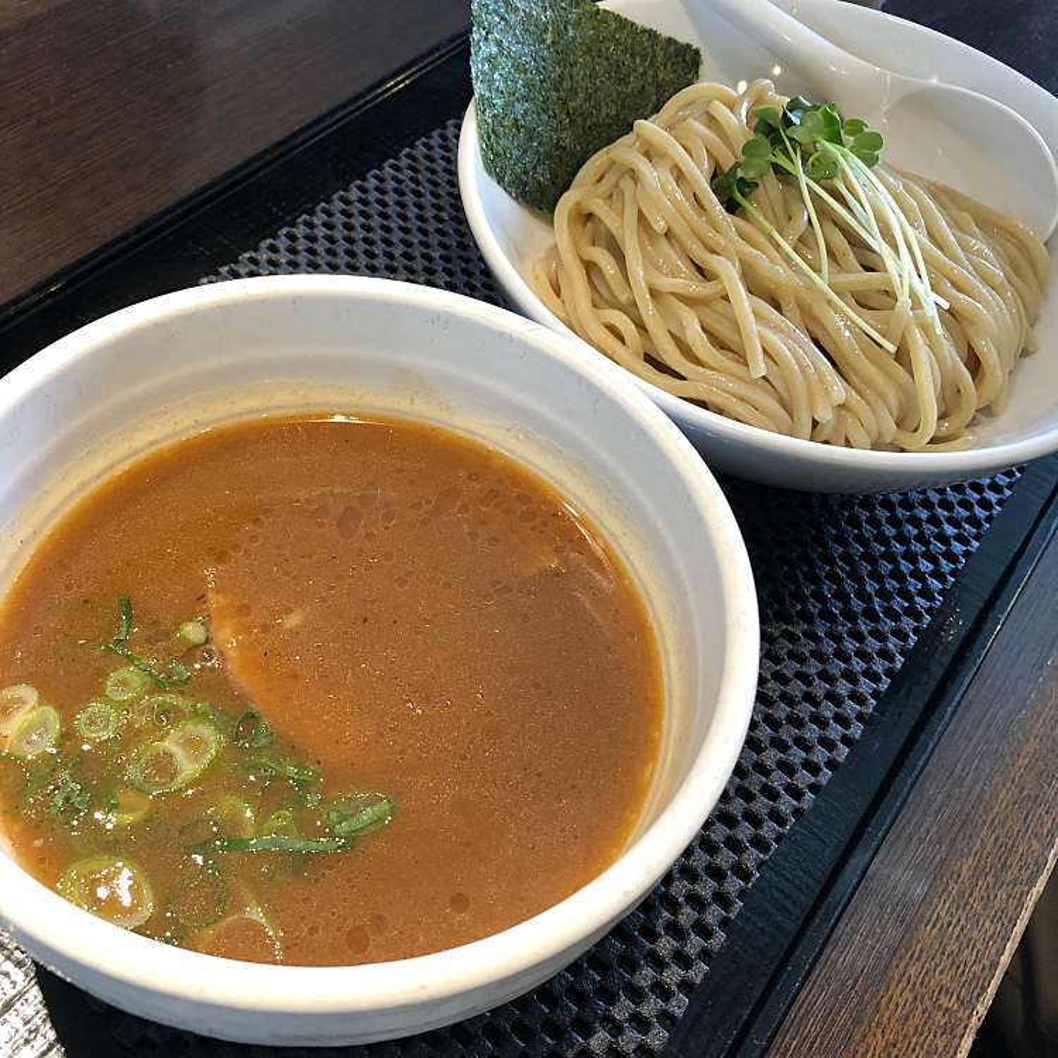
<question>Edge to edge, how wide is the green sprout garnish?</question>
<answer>4.0 cm.</answer>
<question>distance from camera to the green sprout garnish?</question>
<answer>45.2 cm.</answer>
